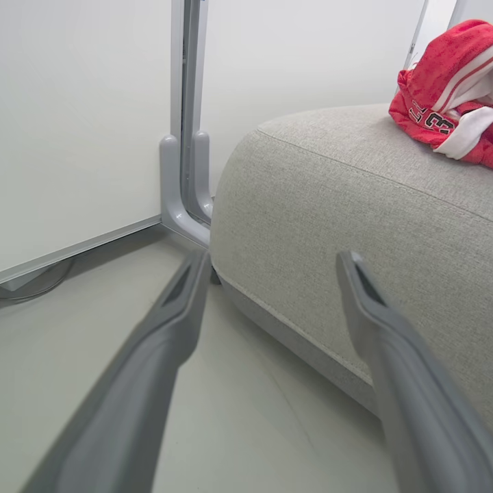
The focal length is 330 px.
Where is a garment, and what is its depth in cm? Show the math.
Position in the image: (490, 122)
Edge pixels: (445, 33), (485, 164)
Apparent size = sqrt((485 - 445)**2 + (164 - 33)**2) = 137 px
Real size ~ 13.6 cm
Distance = focal length * real size / apparent size = 330 * 13.6 / 137 = 32.8 cm
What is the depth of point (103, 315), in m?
0.54
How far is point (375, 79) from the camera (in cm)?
120.2
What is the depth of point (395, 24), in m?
1.13
